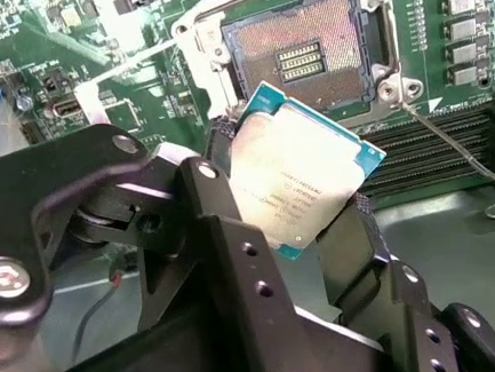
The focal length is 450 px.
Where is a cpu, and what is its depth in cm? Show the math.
Pixel: (298, 186)
Edge pixels: (232, 141), (342, 207)
Size in the image = √((342 - 232)² + (207 - 141)²) = 128 px
Actual size ≈ 4.3 cm
Depth = focal length · actual size / size in the image = 450 · 4.3 / 128 = 15.1 cm
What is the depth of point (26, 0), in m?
0.20
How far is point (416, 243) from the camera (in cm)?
22.6
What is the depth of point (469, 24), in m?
0.19
